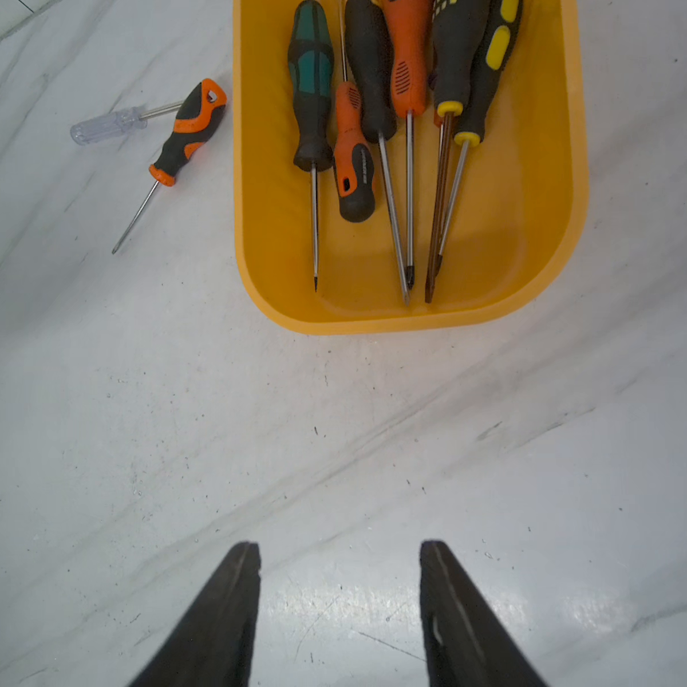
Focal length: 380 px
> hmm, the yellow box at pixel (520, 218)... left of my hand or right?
Right.
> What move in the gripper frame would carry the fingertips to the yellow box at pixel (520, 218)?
Right 10.0 centimeters, up 5.0 centimeters and forward 16.1 centimeters.
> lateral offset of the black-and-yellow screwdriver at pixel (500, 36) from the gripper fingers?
Right 8.4 centimeters.
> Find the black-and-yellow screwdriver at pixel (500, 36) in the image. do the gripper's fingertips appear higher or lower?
Lower.
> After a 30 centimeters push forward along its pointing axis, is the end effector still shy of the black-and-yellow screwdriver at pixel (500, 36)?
No.
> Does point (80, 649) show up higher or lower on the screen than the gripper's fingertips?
Lower.
